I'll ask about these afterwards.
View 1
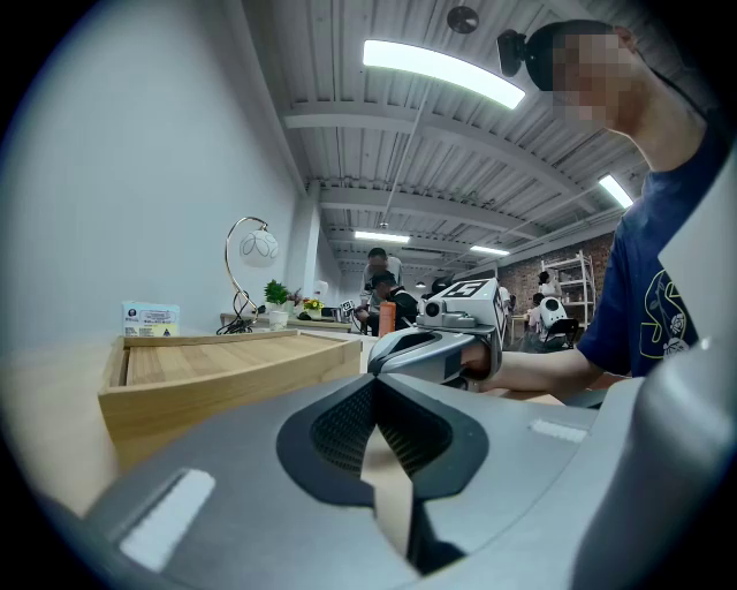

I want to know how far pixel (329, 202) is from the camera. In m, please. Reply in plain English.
I'd say 2.56 m.
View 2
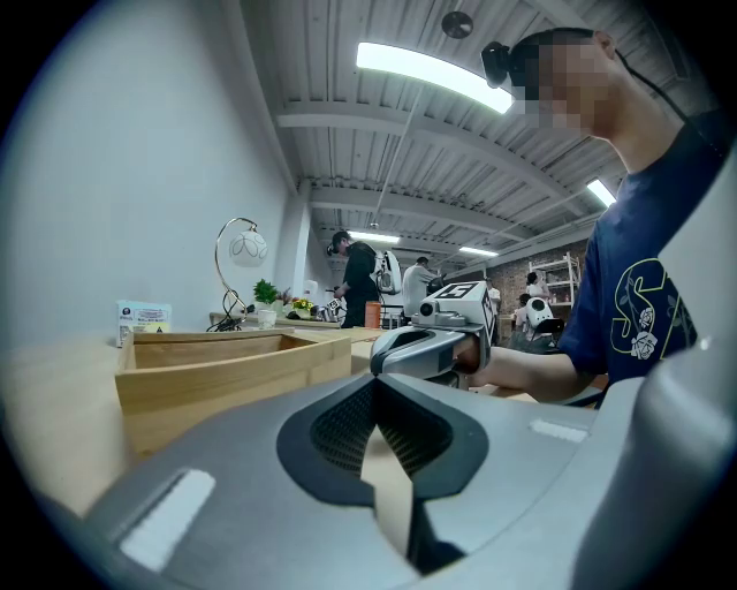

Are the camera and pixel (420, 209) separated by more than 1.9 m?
yep
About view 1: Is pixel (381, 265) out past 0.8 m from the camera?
yep
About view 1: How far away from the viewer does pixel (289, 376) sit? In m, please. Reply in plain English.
Estimated at 0.14 m.
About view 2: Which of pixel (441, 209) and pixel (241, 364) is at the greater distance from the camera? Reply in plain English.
Pixel (441, 209) is the farther one.
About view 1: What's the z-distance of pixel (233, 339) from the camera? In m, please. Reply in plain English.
About 0.23 m.
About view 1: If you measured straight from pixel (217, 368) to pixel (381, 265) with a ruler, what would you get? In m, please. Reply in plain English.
~1.45 m
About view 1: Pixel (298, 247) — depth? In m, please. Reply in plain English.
The depth is 2.36 m.
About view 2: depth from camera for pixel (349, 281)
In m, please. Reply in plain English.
Close to 1.50 m.
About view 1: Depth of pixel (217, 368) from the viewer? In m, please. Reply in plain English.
Pixel (217, 368) sits about 0.14 m away.
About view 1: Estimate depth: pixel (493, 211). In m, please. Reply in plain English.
Pixel (493, 211) sits about 2.72 m away.
